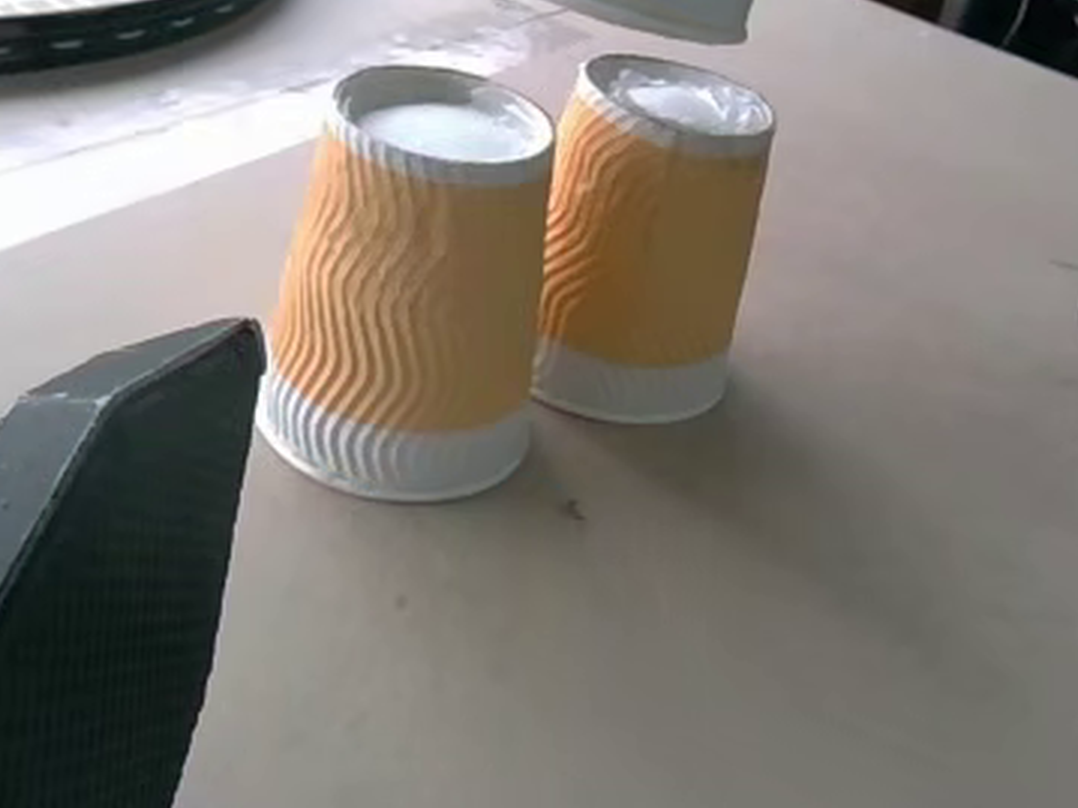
### Report the longest visible dimension of the standing cups. Spell it out.
Ten centimetres

### How far back from the lens is the standing cups? Spell it out.
Twenty-six centimetres

### Could you tell me whether the standing cups would fit into a gap 11 centimetres wide?
Yes

